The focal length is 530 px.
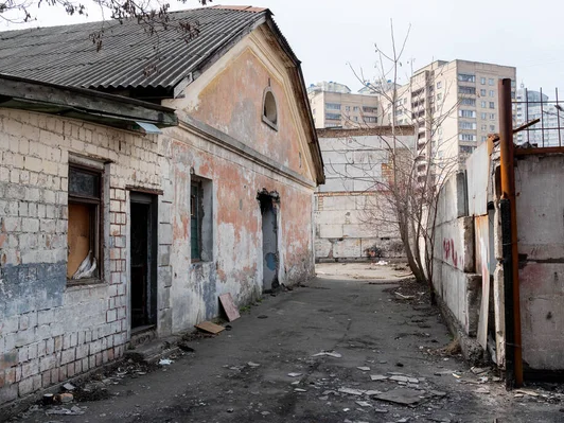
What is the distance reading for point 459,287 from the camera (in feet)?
25.5

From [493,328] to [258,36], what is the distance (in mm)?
8625

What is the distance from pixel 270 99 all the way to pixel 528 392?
33.3ft

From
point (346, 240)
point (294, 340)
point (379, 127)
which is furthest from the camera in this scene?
point (346, 240)

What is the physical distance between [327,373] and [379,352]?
1481 millimetres

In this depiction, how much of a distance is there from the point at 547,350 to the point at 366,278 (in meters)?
14.1

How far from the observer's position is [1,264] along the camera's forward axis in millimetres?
4813

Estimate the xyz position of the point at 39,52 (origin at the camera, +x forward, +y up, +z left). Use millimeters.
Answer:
(10972, 3296, 5021)

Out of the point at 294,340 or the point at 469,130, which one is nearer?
the point at 294,340

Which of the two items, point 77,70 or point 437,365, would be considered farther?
point 77,70

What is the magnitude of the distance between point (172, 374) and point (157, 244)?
81.4 inches

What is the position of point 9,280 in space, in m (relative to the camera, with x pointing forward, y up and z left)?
(4.89, -0.64, 2.52)

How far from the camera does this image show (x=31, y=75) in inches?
342

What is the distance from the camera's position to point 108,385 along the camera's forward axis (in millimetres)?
5865

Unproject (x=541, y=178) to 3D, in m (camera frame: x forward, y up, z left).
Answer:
(5.68, 0.35, -2.73)

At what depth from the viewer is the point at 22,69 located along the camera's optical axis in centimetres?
943

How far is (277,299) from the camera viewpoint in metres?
13.0

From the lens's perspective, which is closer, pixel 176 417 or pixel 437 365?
pixel 176 417

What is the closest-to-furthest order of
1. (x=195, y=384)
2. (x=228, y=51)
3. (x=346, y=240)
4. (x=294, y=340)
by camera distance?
1. (x=195, y=384)
2. (x=294, y=340)
3. (x=228, y=51)
4. (x=346, y=240)

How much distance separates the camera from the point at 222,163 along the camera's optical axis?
33.8 feet

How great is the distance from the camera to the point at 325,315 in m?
10.9

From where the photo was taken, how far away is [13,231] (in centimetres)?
499

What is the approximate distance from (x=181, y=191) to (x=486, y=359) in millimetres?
5030
